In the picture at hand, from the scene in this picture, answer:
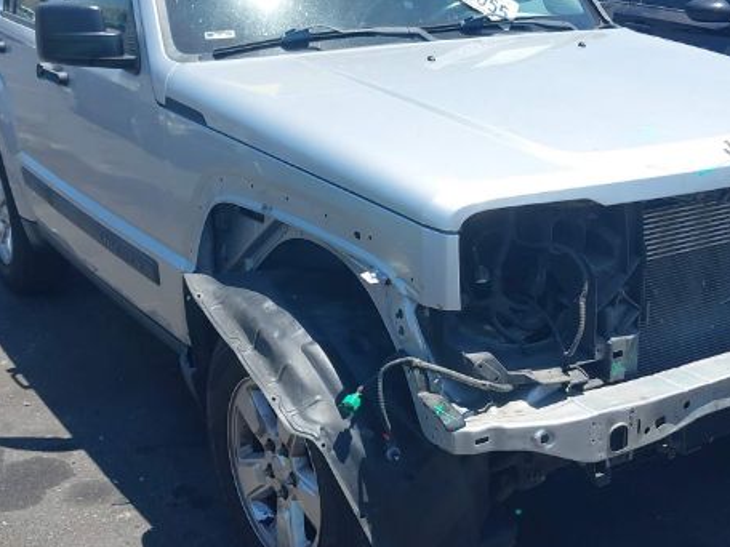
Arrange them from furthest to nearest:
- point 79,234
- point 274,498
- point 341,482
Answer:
point 79,234 > point 274,498 > point 341,482

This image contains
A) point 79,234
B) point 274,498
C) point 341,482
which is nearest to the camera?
point 341,482

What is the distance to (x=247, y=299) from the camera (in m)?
3.49

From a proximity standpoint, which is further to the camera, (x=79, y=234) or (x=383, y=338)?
(x=79, y=234)

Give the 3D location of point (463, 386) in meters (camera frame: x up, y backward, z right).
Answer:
(-0.29, -3.04, 0.25)

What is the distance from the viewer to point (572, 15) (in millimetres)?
4925

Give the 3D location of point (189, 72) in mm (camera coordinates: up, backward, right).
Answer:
(678, -3967, -591)

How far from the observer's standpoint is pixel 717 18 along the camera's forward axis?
8.05m

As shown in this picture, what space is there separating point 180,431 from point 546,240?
86.2 inches

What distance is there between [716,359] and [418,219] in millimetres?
1007

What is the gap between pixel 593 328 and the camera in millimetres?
3201

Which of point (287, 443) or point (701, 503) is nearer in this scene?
point (287, 443)

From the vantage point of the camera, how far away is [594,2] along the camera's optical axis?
5.09m

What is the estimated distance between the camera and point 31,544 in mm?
4045

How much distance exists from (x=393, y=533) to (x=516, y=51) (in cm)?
198

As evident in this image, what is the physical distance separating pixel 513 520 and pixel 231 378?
3.15ft

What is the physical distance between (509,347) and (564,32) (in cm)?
197

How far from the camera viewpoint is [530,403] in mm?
3058

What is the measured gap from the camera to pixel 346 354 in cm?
321

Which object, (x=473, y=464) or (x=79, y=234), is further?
(x=79, y=234)

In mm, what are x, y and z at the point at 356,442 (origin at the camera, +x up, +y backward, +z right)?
(-434, -3065, -23)

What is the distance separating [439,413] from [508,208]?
0.55 meters

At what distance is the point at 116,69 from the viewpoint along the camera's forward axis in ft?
14.3
